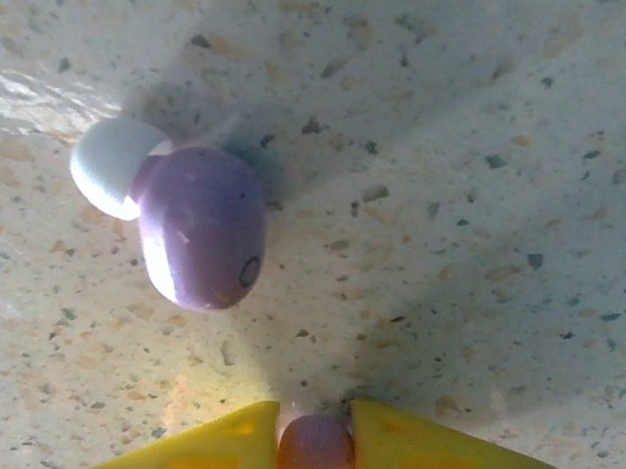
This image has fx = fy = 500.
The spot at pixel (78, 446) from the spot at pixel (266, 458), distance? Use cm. Just about 6.0 cm.
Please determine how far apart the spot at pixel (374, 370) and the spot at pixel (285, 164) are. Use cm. Approximately 4.1 cm.
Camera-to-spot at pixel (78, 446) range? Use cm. Looks like 10.5 cm.
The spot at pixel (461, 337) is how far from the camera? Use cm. It's 8.0 cm away.
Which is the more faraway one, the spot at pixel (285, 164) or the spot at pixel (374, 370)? Probably the spot at pixel (374, 370).
